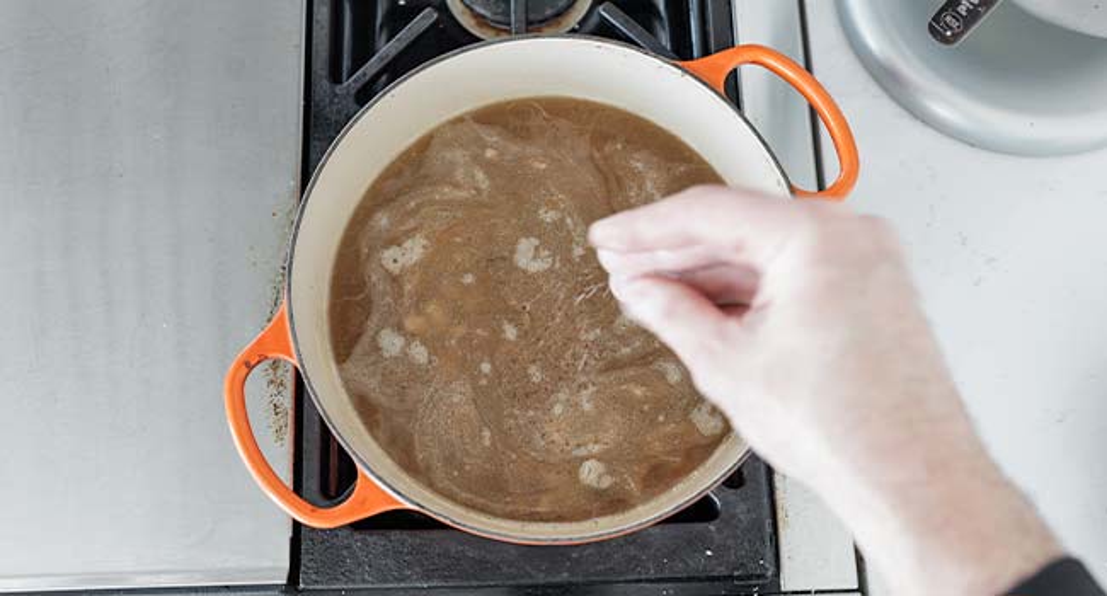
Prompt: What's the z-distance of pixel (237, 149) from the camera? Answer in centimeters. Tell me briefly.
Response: Close to 89.2 cm.

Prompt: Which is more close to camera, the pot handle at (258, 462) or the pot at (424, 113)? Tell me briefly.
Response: The pot handle.

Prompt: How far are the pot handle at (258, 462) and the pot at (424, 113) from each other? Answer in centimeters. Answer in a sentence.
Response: It comes to 22.8 cm.

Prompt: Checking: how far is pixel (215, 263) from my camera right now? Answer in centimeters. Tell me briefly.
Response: Roughly 87.4 cm from the viewpoint.

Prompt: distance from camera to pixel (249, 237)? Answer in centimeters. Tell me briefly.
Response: Depth: 87.8 cm.

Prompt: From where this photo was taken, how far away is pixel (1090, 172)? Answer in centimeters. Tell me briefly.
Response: 86.1 cm or so.

